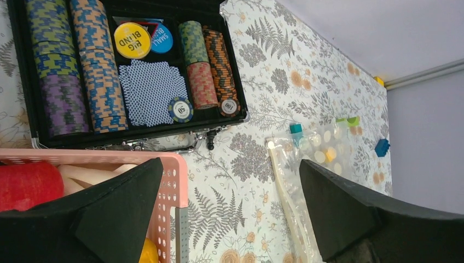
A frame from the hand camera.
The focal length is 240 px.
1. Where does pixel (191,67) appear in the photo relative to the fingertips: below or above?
above
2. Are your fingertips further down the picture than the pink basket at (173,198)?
no
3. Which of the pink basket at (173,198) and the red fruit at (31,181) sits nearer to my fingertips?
pink basket
